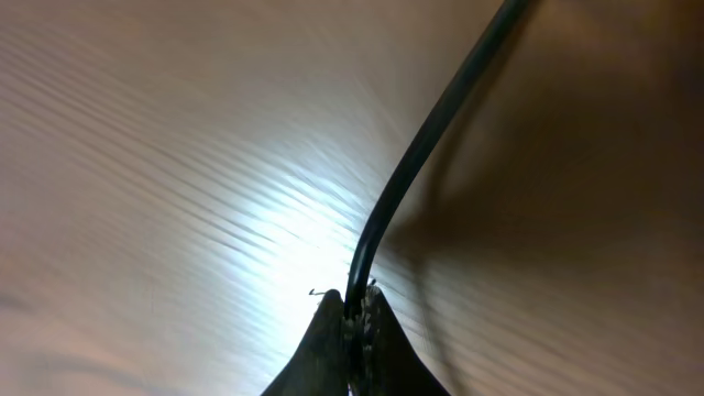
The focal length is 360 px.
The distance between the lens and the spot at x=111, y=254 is 150 mm.
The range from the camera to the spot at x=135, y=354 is 162 mm.
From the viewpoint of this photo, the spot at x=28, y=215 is 159 mm away.
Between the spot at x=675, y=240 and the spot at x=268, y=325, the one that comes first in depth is the spot at x=675, y=240.
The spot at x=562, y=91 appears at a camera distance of 91 mm.
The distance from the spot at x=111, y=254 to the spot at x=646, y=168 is 189 mm.
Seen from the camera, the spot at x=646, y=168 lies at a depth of 90 mm.
